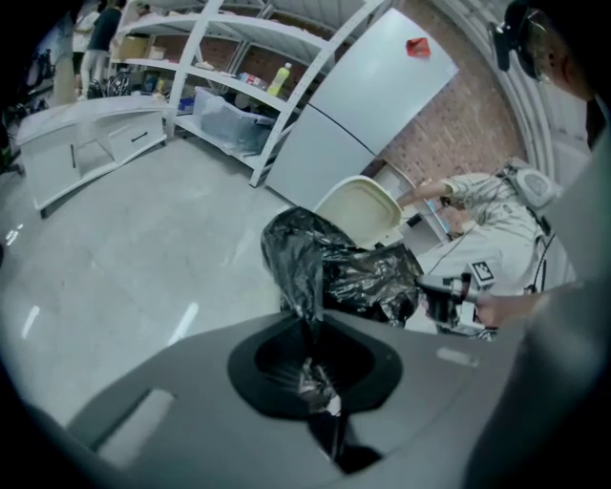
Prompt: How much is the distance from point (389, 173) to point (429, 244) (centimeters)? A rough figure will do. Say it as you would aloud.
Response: Ninety-two centimetres.

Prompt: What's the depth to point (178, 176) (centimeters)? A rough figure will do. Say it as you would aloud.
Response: Seventy-four centimetres.

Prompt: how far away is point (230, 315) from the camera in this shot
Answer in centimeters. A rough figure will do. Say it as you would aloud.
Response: Fifty-four centimetres.

